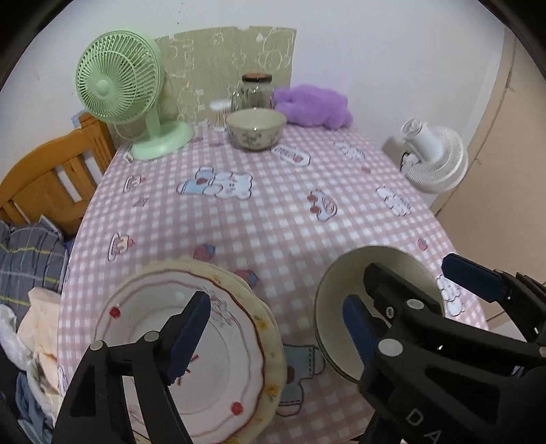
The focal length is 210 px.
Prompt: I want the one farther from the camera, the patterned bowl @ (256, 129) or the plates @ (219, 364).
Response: The patterned bowl.

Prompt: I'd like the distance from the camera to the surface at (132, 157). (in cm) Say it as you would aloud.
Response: Thirty-nine centimetres.

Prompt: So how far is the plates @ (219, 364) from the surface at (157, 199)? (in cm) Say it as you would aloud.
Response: Twenty-nine centimetres.

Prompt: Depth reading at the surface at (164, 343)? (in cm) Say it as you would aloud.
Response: Seven centimetres.

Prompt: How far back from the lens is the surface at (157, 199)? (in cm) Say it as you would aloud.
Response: Thirty-two centimetres.

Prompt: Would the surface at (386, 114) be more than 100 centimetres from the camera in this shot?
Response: No.

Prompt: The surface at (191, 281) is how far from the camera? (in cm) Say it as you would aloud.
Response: Nineteen centimetres.

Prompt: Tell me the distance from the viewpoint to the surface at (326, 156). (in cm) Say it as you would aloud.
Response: Forty-two centimetres.

